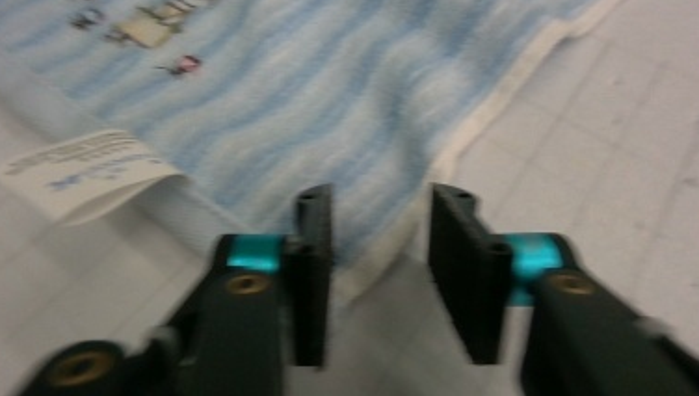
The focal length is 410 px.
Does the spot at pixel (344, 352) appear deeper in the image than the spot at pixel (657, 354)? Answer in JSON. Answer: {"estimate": true}
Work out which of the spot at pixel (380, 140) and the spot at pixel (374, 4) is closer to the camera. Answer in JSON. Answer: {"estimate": "spot at pixel (380, 140)"}
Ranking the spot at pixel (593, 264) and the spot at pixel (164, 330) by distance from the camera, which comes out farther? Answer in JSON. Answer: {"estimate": "spot at pixel (593, 264)"}
